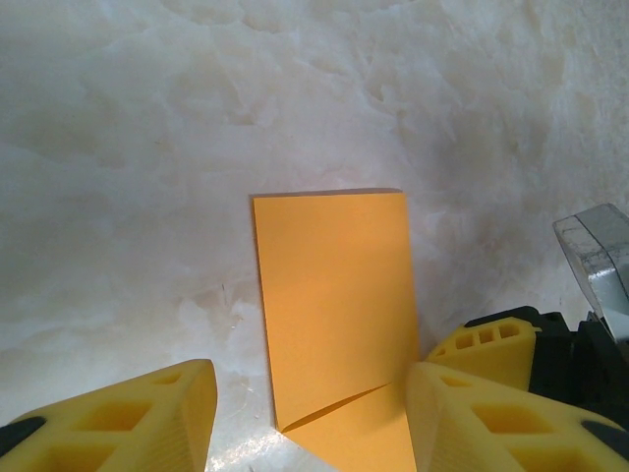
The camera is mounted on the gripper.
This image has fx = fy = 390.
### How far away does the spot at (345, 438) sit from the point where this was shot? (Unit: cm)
18.8 centimetres

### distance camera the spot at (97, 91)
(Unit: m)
0.132 metres

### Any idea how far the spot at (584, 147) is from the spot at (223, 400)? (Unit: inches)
16.6 inches

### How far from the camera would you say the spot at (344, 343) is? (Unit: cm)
19.1 centimetres

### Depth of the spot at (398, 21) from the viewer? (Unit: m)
0.228 metres

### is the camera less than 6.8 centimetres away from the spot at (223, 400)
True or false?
False

